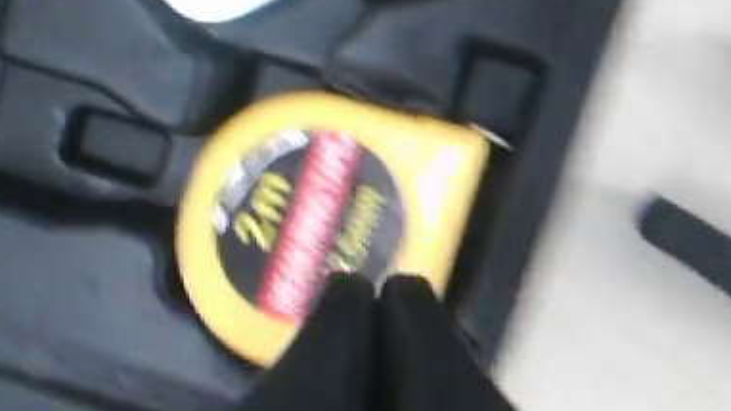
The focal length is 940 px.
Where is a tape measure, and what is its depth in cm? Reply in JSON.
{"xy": [301, 213], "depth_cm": 19.3}
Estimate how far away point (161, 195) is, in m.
0.221
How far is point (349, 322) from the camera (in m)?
0.100
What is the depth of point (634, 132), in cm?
21.6
